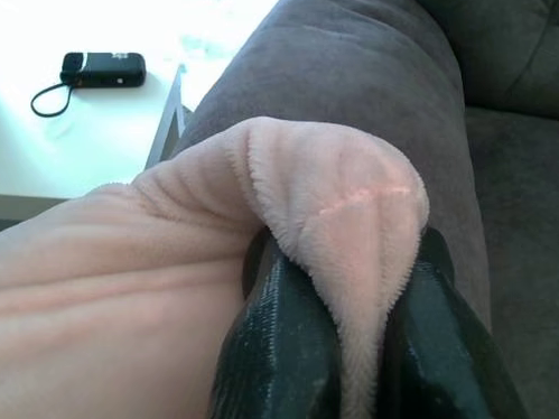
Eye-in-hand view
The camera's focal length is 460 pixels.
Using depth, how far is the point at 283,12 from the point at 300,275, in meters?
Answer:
0.480 meters
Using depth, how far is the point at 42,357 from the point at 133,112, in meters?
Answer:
0.637 meters
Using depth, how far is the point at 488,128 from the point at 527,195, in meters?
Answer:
0.145 meters
